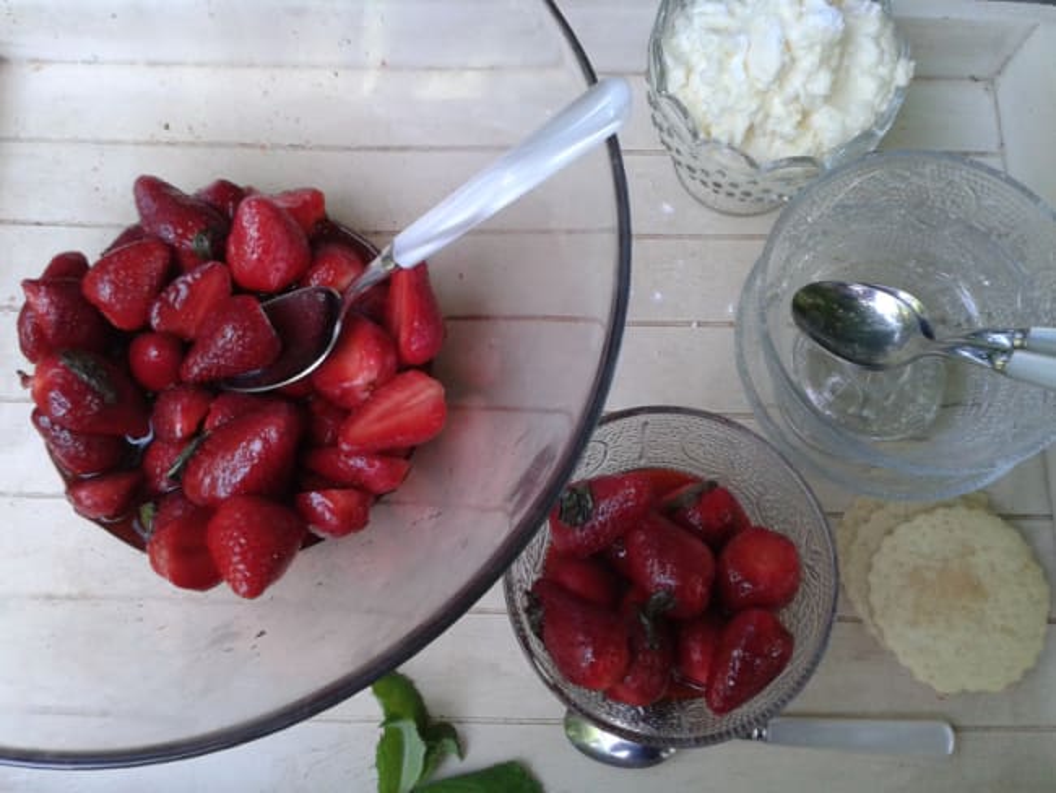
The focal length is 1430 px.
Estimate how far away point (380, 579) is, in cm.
50.1
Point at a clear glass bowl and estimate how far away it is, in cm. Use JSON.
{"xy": [761, 504], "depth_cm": 54.5}
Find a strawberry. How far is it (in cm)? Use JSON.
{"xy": [88, 395], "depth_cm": 50.7}
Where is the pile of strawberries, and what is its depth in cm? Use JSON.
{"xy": [177, 364], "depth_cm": 52.4}
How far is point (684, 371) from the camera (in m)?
0.571
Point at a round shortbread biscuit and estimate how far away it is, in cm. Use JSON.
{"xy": [960, 600], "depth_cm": 54.9}
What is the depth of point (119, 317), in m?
0.522
